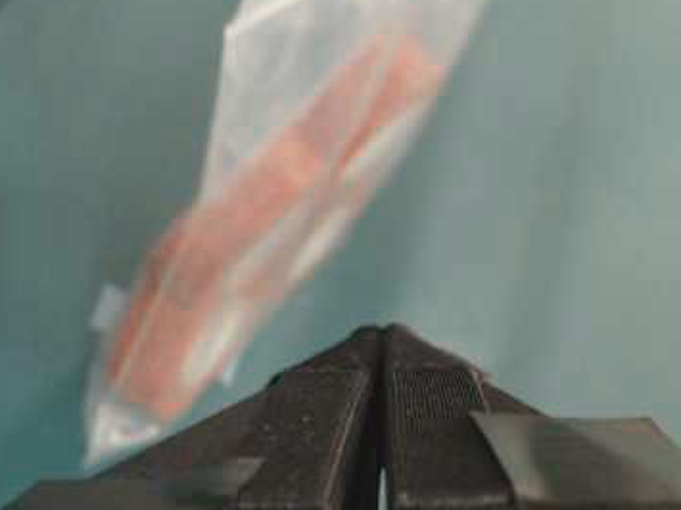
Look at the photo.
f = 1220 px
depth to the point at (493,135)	55.2 centimetres
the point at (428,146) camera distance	53.3 centimetres
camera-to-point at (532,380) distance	47.5 centimetres
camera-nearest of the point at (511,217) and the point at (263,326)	the point at (263,326)
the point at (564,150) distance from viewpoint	56.4 centimetres
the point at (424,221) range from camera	50.5 centimetres
